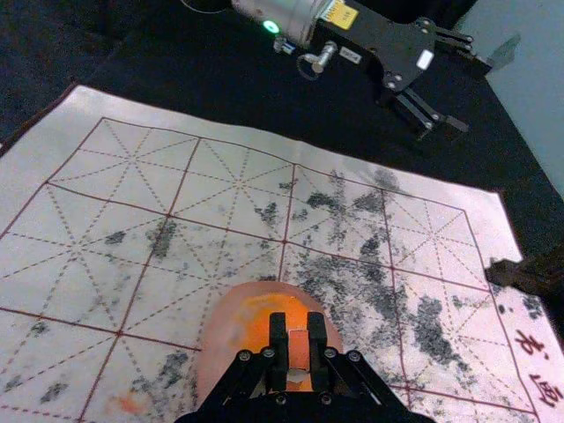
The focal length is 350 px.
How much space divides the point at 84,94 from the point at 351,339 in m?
0.347

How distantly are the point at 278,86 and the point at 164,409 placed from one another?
1.239 ft

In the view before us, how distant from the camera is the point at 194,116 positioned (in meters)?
0.371

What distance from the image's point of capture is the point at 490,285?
31.9 cm

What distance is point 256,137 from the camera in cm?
37.3

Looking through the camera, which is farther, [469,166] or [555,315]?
[469,166]

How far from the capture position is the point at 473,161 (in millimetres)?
448

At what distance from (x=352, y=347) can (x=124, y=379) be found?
152 millimetres

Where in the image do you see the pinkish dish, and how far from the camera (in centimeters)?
(213, 357), 21.4 centimeters

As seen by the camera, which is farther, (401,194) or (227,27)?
(227,27)

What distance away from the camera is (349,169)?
37.7cm

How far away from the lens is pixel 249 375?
0.132 metres

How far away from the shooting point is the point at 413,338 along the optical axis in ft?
0.872

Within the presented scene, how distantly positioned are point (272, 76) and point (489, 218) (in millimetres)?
317

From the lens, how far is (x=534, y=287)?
316 millimetres

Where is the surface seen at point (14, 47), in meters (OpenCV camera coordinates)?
(-0.553, -0.344, 0.718)

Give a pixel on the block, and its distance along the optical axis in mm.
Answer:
[299, 350], 152 mm

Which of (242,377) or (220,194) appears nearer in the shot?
(242,377)

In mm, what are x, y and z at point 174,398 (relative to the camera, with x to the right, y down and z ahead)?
(-62, 111, 205)
